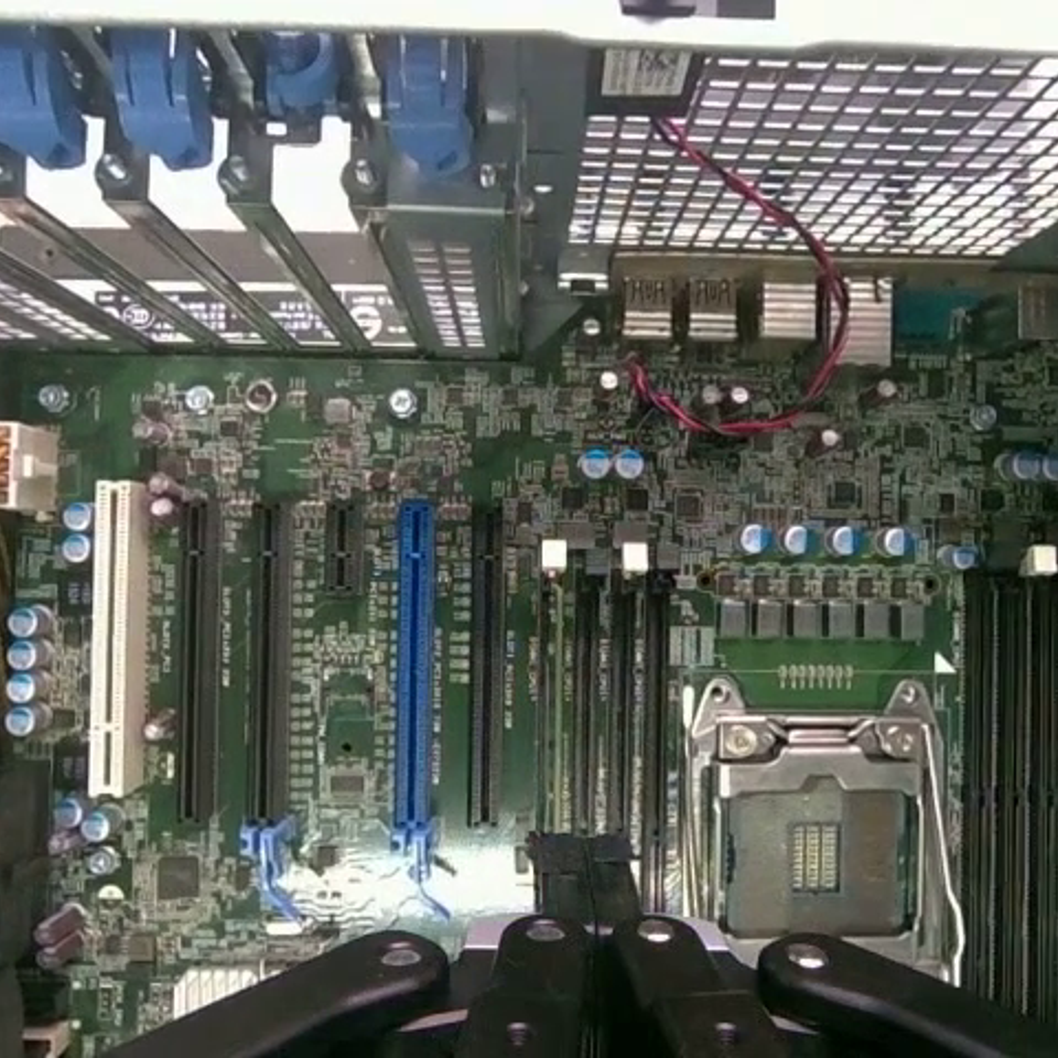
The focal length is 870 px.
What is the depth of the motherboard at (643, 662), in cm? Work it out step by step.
Actual size ~ 27.3 cm
Edges: (46, 705), (969, 639)
Size in the image = sqrt((969 - 46)**2 + (705 - 639)**2) = 925 px
Distance from the camera = focal length * actual size / size in the image = 870 * 27.3 / 925 = 25.7 cm
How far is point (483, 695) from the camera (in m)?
0.254
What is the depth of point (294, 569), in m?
0.254
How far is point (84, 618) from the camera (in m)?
0.250
